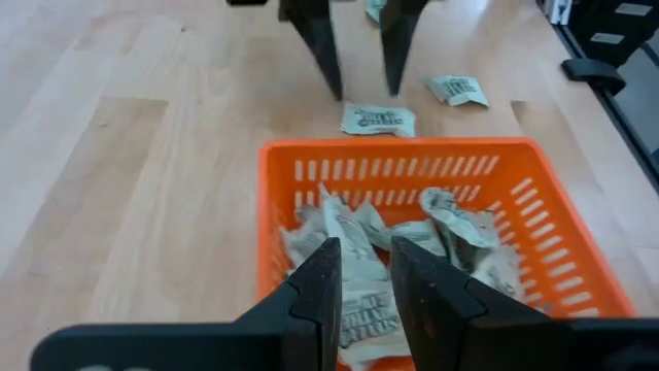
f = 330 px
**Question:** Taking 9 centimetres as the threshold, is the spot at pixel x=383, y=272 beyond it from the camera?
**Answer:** Yes.

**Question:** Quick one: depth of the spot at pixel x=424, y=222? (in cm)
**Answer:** 19.4 centimetres.

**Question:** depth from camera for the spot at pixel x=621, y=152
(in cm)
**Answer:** 27.1 centimetres.

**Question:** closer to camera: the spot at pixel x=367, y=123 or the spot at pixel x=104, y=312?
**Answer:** The spot at pixel x=104, y=312.

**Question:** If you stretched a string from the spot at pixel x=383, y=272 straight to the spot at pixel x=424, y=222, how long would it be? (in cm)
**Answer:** 4.5 centimetres.

